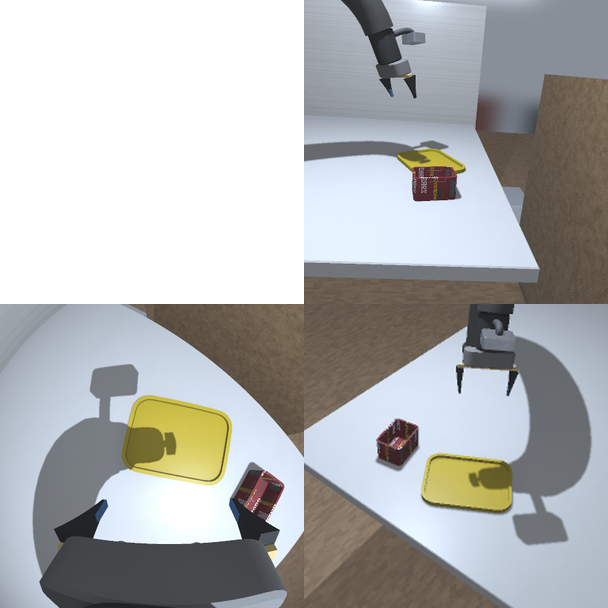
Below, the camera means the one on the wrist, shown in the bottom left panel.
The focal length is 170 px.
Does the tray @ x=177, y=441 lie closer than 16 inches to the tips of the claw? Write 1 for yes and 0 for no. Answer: 1
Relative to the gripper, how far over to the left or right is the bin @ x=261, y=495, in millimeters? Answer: Right by 194 millimeters.
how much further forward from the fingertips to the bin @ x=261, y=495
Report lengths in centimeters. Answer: Approx. 18.2 centimeters.
